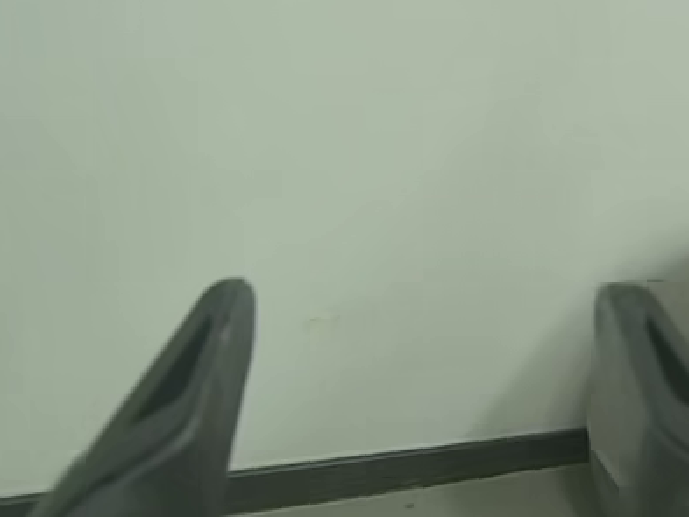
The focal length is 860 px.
Find the depth of the spot at pixel (295, 195). (Unit: centimetres)
Answer:
59.9 centimeters
What distance separates the spot at pixel (416, 302) from the camera? (Unit: centimetres)
Answer:
69.3 centimeters
In this photo, does the spot at pixel (400, 113) lie less than 44 centimeters from the point the shot was taken from?
Answer:
No
How far from the camera would you say the spot at pixel (472, 137) is? (Unit: centimetres)
Answer:
61.4 centimeters
